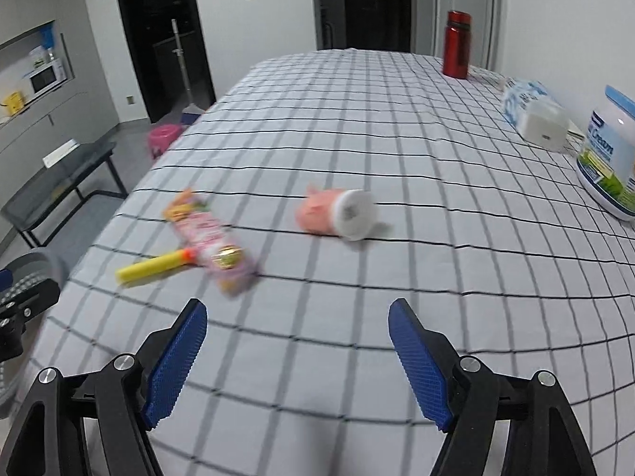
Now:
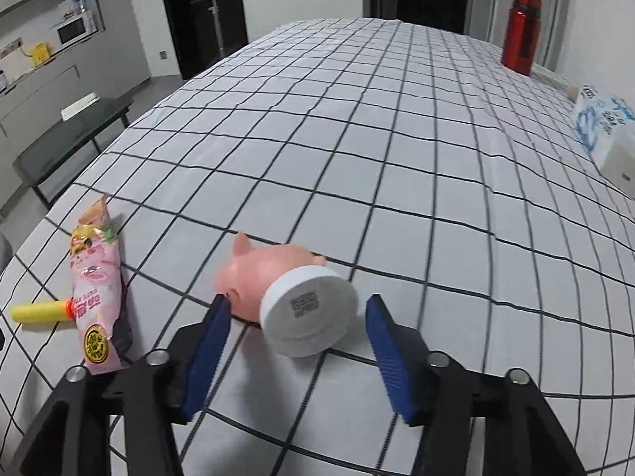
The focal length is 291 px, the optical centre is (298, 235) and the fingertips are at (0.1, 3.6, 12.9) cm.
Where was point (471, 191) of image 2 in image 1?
[423, 161]
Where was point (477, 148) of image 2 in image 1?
[425, 137]
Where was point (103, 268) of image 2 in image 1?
[212, 223]
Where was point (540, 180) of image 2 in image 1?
[472, 149]
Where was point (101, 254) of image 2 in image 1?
[205, 217]
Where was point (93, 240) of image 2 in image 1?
[191, 213]
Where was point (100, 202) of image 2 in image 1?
[185, 191]
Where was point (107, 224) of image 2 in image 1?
[197, 203]
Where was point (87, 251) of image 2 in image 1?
[189, 218]
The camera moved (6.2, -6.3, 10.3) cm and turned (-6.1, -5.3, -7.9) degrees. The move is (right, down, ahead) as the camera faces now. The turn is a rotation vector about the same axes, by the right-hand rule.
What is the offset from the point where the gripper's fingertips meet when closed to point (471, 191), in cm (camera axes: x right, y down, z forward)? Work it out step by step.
Match in image 1: (423, 161)
Lens distortion: too large to triangulate
Estimated depth ≈ 17.5 cm
Right of the camera ≈ 12.1 cm
Down from the camera ≈ -3.1 cm
From the fingertips = (right, down, depth) - fingertips = (12.1, -3.1, 17.5) - (0.1, 3.6, 12.9) = (12.0, -6.7, 4.6) cm
Is that point where the fingertips would close? no
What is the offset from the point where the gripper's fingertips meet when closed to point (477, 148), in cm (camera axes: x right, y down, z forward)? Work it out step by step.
Match in image 1: (425, 137)
Lens distortion: large, but it has little effect on this depth
Corrected for the turn = (425, 137) rotated by (6.1, 5.3, 7.9) degrees = (481, 118)
Shift in y = 118 - 148 = -30 px
Pixels from centre = 118 - 235 = -117 px
Depth = (focal length * move down - pixels from centre * move ahead) / shift = (291 * (-6.3) - (-117) * 10.3) / (-30) = (-1833.3 - (-1205.1)) / (-30) = -628.2 / (-30) = 20.9 cm
Right of the camera ≈ 15.5 cm
Down from the camera ≈ -7.6 cm
From the fingertips = (right, down, depth) - fingertips = (15.5, -7.6, 20.9) - (0.1, 3.6, 12.9) = (15.4, -11.2, 8.0) cm
Is that point where the fingertips would close? no
